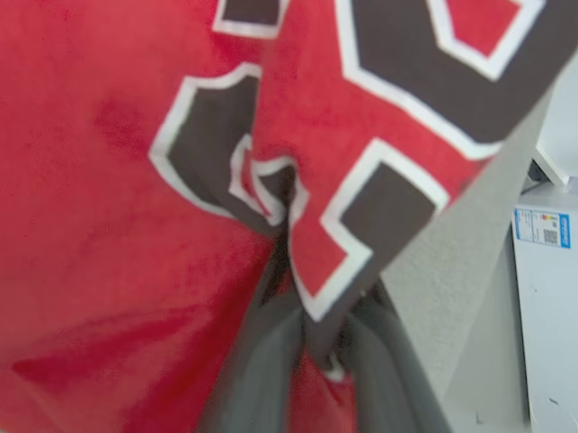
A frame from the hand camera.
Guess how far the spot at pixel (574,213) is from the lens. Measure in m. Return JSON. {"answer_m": 0.827}
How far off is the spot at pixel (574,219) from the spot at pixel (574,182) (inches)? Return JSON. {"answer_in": 3.8}
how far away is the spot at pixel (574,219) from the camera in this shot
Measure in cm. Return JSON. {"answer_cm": 83.5}
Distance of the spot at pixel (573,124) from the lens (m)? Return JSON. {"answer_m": 0.761}
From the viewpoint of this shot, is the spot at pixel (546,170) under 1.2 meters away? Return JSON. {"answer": true}
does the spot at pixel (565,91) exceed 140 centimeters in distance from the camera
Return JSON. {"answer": false}
